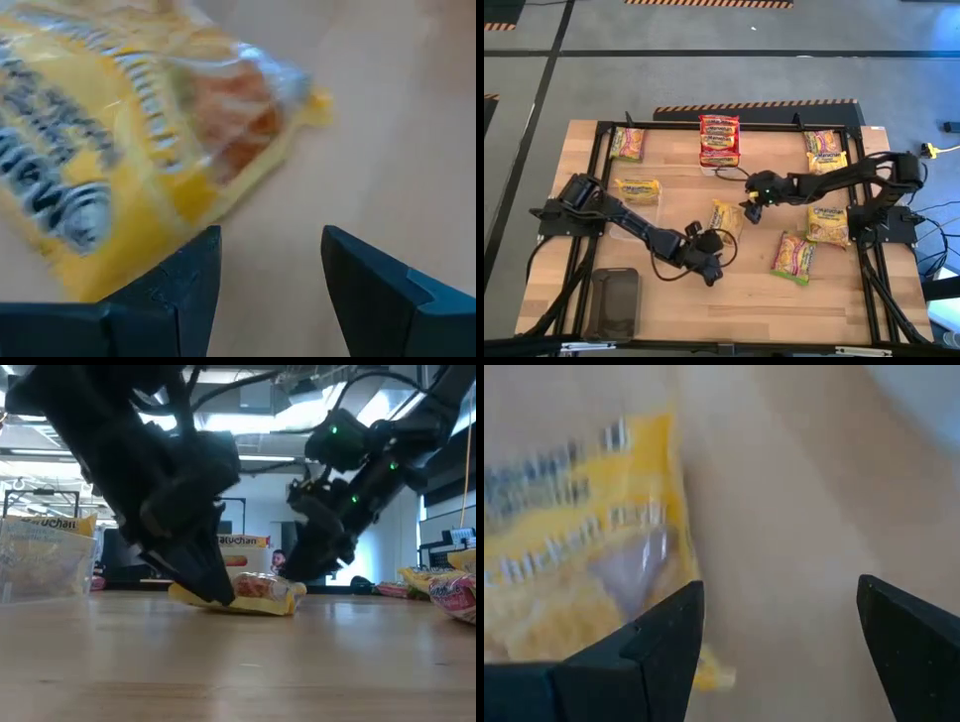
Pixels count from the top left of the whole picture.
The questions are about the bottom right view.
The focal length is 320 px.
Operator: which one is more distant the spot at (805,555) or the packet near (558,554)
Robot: The packet near (558,554).
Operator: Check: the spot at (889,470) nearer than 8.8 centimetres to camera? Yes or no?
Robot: No.
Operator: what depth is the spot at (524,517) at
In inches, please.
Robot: Approximately 6.7 inches.
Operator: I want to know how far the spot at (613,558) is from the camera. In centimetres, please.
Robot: Approximately 15.2 centimetres.
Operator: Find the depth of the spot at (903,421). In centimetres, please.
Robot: Approximately 14.8 centimetres.
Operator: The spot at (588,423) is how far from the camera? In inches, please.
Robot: Approximately 7.5 inches.
